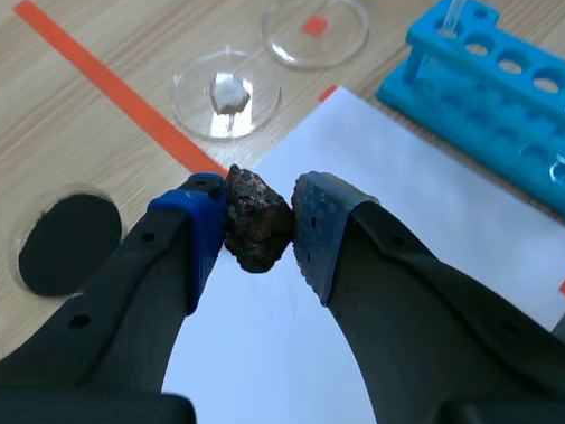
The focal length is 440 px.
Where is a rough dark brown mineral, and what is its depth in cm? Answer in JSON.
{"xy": [255, 235], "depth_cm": 13.4}
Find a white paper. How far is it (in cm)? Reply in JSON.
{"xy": [452, 210], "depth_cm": 29.7}
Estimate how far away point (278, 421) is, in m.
0.26
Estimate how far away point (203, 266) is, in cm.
12.3
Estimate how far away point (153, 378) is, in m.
0.10
